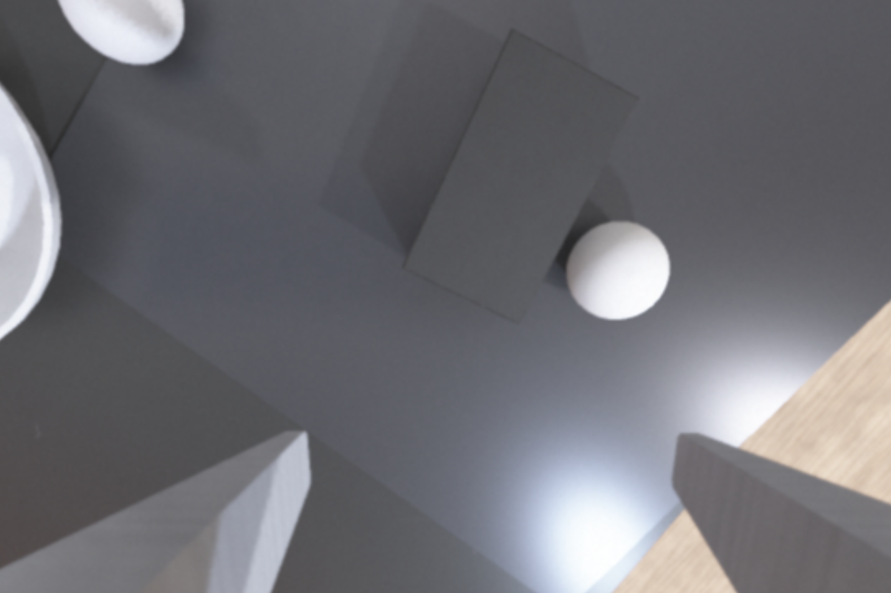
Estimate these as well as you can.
if the hand moves 5cm straight ahead, does it still fall short of the spot at <409, 498>
(yes/no)
yes
How far across, left or right, is the ball @ <617, 270> from the jaws (cm)? Roughly is fine. Just the number. Positive means right.
5
what correction lines the end effector up with the ball @ <119, 0>? horizontal and vertical
In cm, please. Roughly is fine. Just the number. Use signs: + is right and down.
-12, -12
side-to-side offset of the spot at <409, 498> from fingertips
In cm, please. Roughly is fine. Just the number. Use signs: + is right.
-3
Please estimate how far the spot at <847, 114> lies ahead of the gripper tips along its pointing axis. In cm, please. Roughly is fine. Just the number.
13
Is the closest approach of the TCP's axis to the spot at <344, 418> within 4cm? (yes/no)
no
If the end effector should aim straight at the spot at <847, 114>, what in-plane move is needed (cm)? Roughly is fine. Just the number. Count right and down as positive.
16, -9
vertical offset, wrist-cam image, gripper line to the ball @ <617, 270>
In cm, please. Roughly is fine. Just the number. Positive means down.
-3
